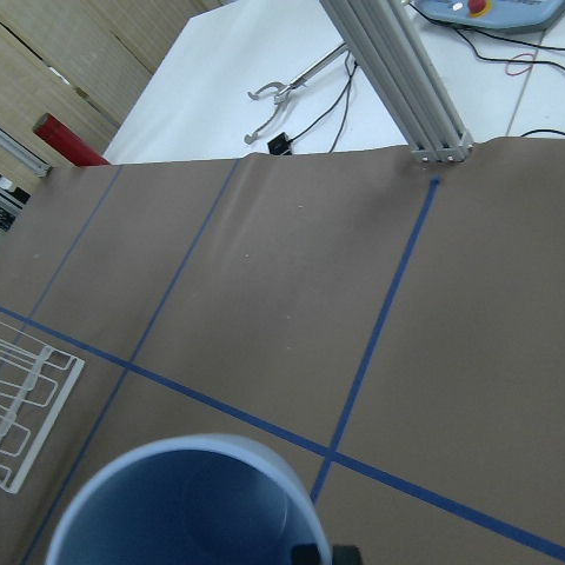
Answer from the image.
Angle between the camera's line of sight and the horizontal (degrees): 42
